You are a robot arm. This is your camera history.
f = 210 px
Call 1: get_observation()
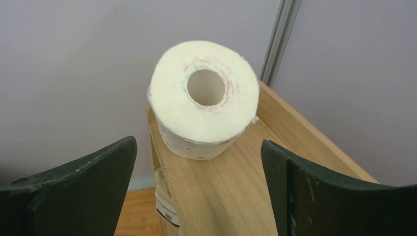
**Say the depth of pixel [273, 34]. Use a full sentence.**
Pixel [273, 34] sits 488 millimeters from the camera.

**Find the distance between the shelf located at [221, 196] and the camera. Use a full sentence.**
The shelf located at [221, 196] is at a depth of 249 millimeters.

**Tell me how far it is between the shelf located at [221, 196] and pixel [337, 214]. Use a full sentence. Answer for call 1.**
The segment joining the shelf located at [221, 196] and pixel [337, 214] has a length of 201 millimeters.

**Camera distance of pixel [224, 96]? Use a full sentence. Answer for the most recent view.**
In camera coordinates, pixel [224, 96] has a depth of 204 millimeters.

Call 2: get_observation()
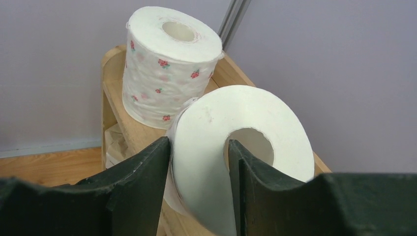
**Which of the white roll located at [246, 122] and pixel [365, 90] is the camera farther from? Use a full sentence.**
Given the white roll located at [246, 122] and pixel [365, 90], the farther one from the lens is pixel [365, 90].

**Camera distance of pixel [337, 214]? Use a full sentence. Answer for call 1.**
Along the camera's viewing axis, pixel [337, 214] is 61 millimeters out.

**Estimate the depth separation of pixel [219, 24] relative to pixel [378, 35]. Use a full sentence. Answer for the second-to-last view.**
Pixel [219, 24] sits deeper in the scene than pixel [378, 35], by 149 millimeters.

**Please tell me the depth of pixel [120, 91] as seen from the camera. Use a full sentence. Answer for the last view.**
Along the camera's viewing axis, pixel [120, 91] is 302 millimeters out.

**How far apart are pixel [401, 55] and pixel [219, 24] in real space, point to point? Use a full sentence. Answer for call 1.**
As the crow flies, pixel [401, 55] to pixel [219, 24] is 316 millimeters.

